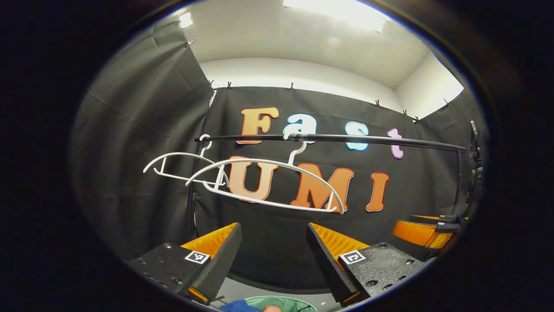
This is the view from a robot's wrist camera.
Tell me how far into the scene point (313, 59) sits, measured from the camera.
Answer:
65.3 inches
Checking: how far is point (181, 108) from my camera right now?
Answer:
26.1 inches
Point (359, 86) vs point (238, 136): is the first one nearer the camera?
Answer:
No
Which has the larger depth value, point (207, 176) or point (260, 235)?
Answer:
Point (207, 176)
Find the distance between point (230, 220) and the camera.
Answer:
30.5 inches
